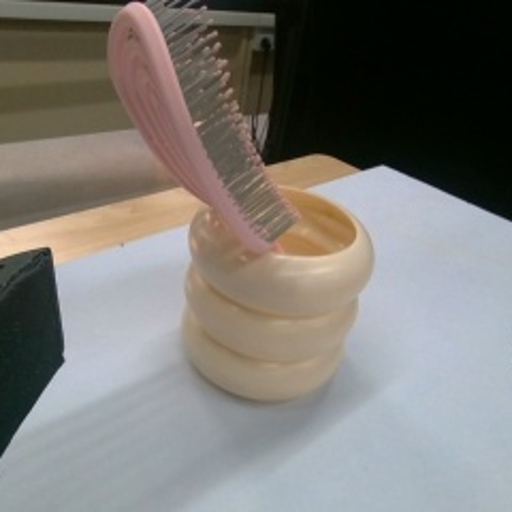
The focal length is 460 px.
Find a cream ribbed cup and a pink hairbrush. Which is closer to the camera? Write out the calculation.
Cream ribbed cup: at (272, 301), depth ≈ 22.7 cm
Pink hairbrush: at (171, 80), depth ≈ 15.9 cm
Depths: 15.9 < 22.7
Closer: pink hairbrush
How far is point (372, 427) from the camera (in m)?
0.269
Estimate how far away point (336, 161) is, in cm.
66.3
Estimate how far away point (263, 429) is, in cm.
25.9
